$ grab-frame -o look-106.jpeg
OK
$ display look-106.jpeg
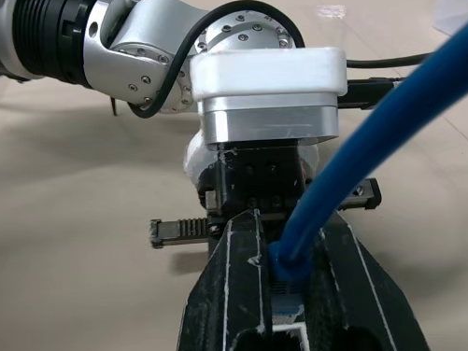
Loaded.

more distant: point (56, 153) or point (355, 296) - point (56, 153)
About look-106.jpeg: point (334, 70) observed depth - 4.4 inches
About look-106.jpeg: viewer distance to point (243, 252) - 2.8 inches
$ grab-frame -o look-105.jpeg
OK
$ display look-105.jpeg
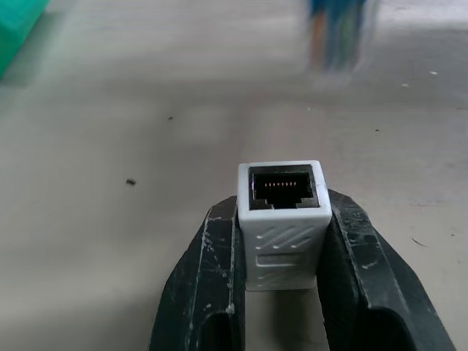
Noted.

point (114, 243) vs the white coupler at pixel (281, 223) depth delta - 1.1 inches
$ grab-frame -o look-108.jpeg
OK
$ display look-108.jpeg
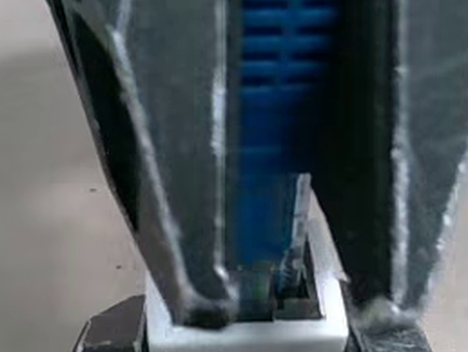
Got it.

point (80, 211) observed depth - 4.8 inches
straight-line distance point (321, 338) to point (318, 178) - 0.7 inches
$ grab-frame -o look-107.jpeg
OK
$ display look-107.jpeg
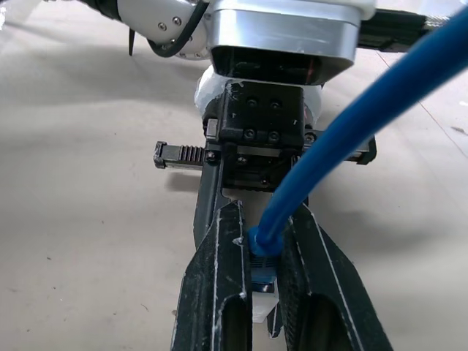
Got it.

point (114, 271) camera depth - 5.0 inches
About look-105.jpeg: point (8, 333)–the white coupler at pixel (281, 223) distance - 3.0 inches
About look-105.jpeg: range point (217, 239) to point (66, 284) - 2.0 inches
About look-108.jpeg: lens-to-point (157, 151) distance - 2.1 inches
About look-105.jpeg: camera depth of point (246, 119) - 5.6 inches
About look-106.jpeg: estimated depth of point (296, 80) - 4.4 inches
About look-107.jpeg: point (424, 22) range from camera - 4.4 inches
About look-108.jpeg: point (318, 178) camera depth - 2.6 inches
